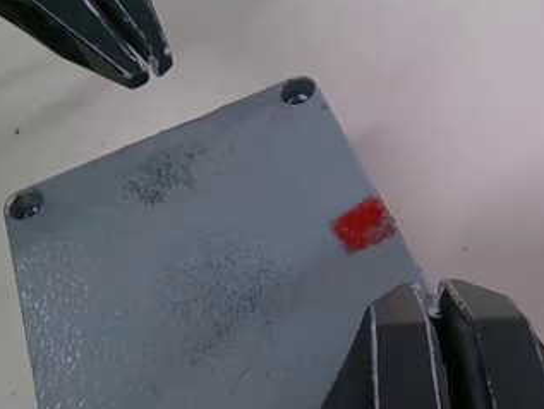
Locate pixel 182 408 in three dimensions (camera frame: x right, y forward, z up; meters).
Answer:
(-0.015, 0.116, -0.035)

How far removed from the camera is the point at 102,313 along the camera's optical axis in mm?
122

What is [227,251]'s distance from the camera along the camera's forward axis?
127 millimetres

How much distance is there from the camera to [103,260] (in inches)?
5.08

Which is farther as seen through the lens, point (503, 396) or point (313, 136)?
point (313, 136)

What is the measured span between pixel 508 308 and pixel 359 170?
0.066 metres

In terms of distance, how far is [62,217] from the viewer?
136mm

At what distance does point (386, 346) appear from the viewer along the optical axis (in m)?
0.073

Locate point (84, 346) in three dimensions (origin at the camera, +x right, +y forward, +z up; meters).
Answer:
(-0.032, 0.119, -0.024)

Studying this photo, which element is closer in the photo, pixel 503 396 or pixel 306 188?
pixel 503 396

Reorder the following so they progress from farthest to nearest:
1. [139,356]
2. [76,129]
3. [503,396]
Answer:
[76,129] > [139,356] > [503,396]

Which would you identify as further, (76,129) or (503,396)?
(76,129)

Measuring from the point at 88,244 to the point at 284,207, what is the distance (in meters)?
0.037

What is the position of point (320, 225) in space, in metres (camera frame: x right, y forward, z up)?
(0.010, 0.133, -0.004)

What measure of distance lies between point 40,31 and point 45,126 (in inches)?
5.58

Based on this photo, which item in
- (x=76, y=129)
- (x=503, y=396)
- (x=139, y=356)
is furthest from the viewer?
(x=76, y=129)

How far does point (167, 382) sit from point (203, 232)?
0.093 ft

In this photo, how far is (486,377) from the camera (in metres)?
0.066

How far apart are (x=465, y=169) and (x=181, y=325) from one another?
0.111 metres

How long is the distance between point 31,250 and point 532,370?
99 millimetres

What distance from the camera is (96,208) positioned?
5.34 inches

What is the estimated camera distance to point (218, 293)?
12.1 centimetres

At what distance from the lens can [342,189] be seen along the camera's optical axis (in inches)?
5.42
